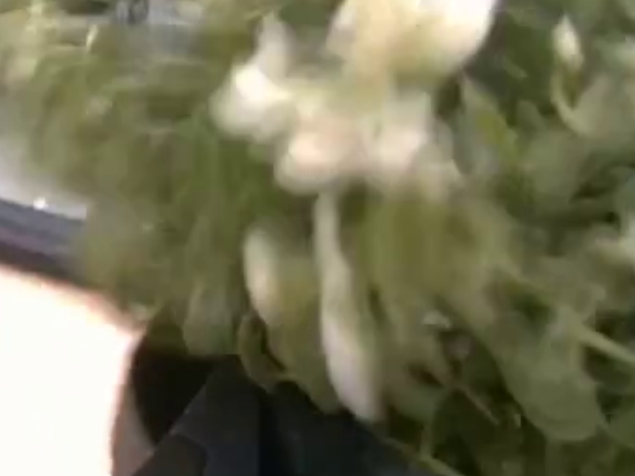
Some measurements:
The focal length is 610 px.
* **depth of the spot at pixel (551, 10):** 3.5 inches.
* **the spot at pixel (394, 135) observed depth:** 3.2 inches.
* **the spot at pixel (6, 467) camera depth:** 8.0 inches.
